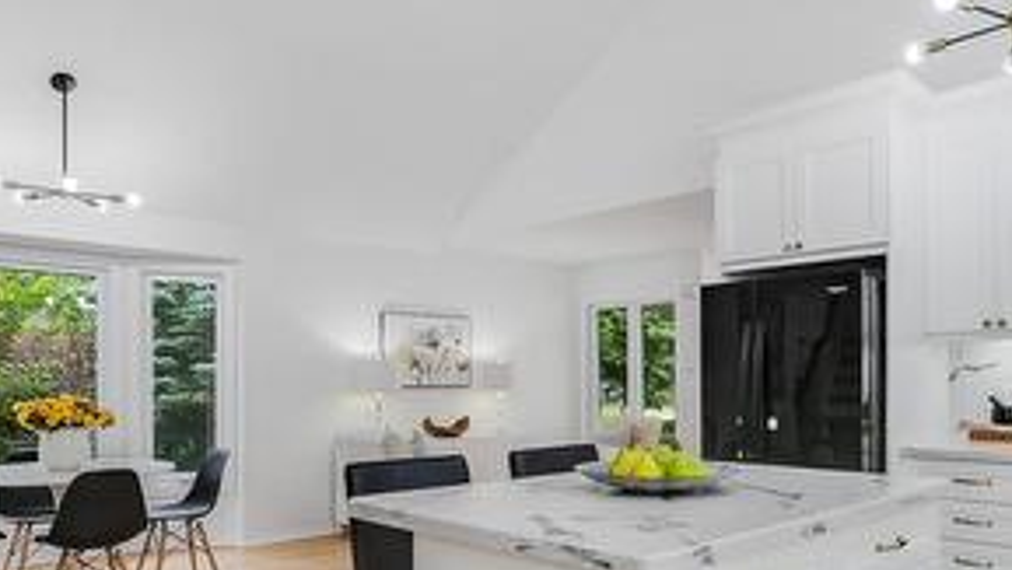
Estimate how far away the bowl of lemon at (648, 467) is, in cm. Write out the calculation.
Opposite edges: (583, 475), (712, 467)
Physical size ≈ 31.9 cm
Apparent size = sqrt((712 - 583)^2 + (475 - 467)^2) = 129 px
Focal length ≈ 810 px
Depth = focal length * physical size / apparent size = 810 * 31.9 / 129 = 200.3 cm
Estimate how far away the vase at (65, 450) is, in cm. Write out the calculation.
Opposite edges: (37, 450), (93, 450)
Physical size ≈ 27.3 cm
Apparent size = 93 - 37 = 56 px
Depth = focal length * physical size / apparent size = 810 * 27.3 / 56 = 394.9 cm
